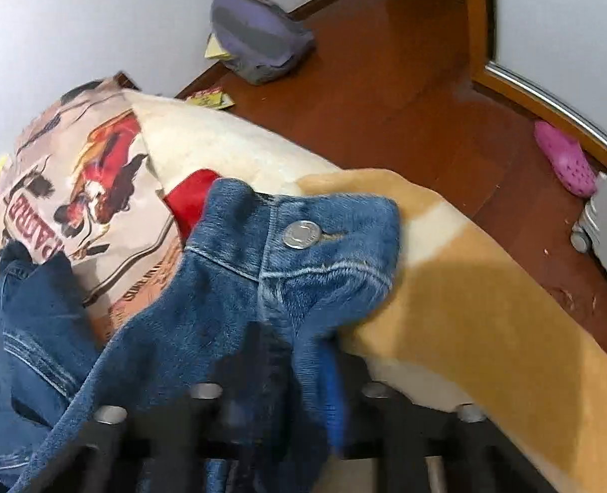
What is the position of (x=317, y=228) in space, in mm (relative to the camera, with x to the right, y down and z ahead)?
(6, -8, 136)

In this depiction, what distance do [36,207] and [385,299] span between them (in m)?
0.431

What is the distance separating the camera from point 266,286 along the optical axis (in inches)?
4.83

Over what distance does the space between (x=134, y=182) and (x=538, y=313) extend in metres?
0.341

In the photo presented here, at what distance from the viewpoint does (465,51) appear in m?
0.856

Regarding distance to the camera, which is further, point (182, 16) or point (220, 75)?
point (220, 75)

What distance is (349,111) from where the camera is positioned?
0.884m

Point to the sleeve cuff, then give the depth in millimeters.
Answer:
(295,234), 135 millimeters

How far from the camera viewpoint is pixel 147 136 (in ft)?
1.009

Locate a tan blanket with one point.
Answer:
(495, 326)

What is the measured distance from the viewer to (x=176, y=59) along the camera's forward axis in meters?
1.076

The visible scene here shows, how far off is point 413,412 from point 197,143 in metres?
0.298

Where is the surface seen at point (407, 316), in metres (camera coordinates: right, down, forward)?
(0.042, 0.028, 0.118)

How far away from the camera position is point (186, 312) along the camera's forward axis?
121mm

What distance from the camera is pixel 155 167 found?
0.280m

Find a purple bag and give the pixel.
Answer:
(260, 39)

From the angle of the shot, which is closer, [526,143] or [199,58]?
[526,143]

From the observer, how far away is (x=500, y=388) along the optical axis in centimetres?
9.9

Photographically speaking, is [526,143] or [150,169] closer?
[150,169]

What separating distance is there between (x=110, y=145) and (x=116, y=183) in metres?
0.066
